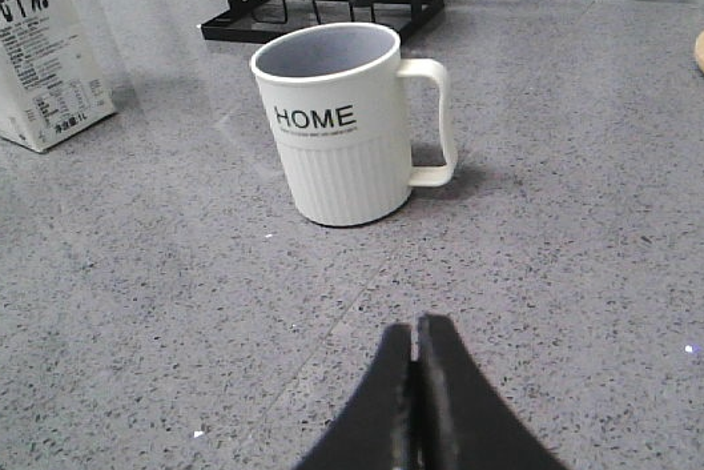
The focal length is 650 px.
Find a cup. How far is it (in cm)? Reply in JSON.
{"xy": [342, 125], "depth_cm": 33.6}
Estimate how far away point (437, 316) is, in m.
0.308
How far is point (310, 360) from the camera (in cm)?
29.5
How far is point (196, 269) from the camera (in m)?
0.363
